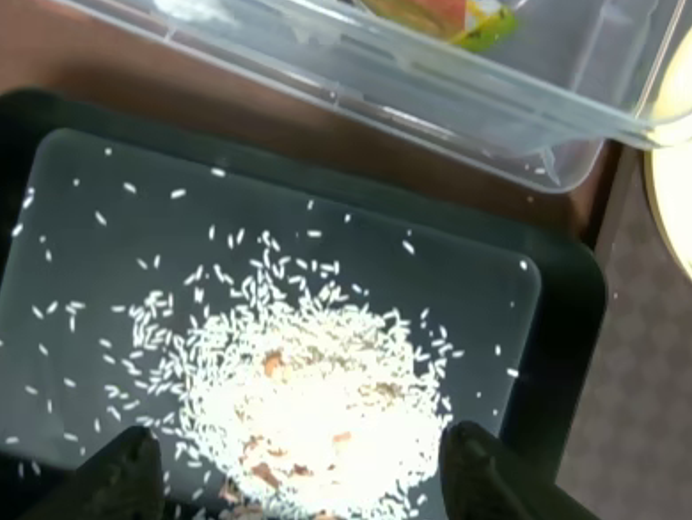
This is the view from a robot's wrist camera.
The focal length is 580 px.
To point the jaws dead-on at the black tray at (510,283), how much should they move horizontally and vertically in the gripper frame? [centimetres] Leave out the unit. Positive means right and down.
+10.2, +6.1

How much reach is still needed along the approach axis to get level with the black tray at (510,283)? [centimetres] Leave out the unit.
16.8

